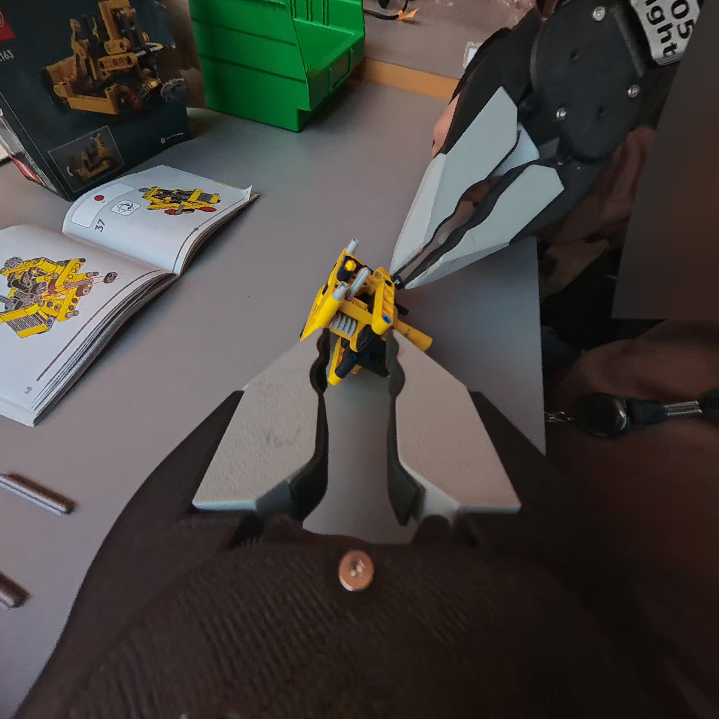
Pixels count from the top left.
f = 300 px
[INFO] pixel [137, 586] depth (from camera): 2.0 inches
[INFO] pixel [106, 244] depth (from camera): 8.8 inches
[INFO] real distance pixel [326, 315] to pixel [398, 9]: 31.0 inches
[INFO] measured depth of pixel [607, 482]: 7.6 inches
